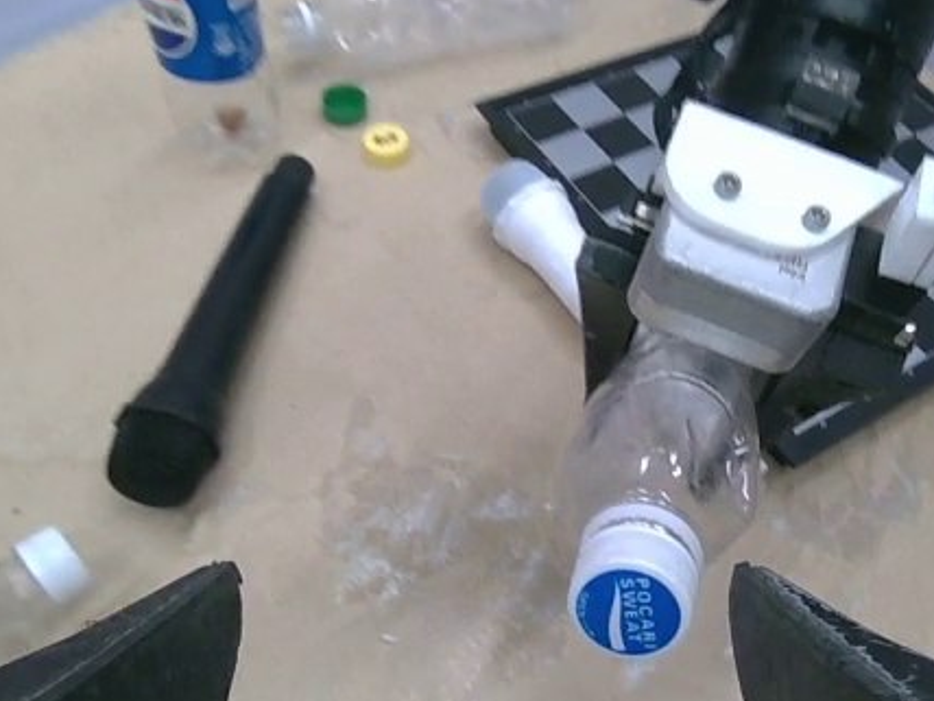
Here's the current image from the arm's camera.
Operator: Someone meant to say 'the left one' of the blue-and-white cap at pixel (636, 590) and the black microphone, as the camera sees them, but said 'the right one' by mistake. Which did they intend, the blue-and-white cap at pixel (636, 590) or the black microphone?
Robot: the black microphone
Operator: Is the gripper's right side, from the camera's view, the side facing the black microphone?
Robot: no
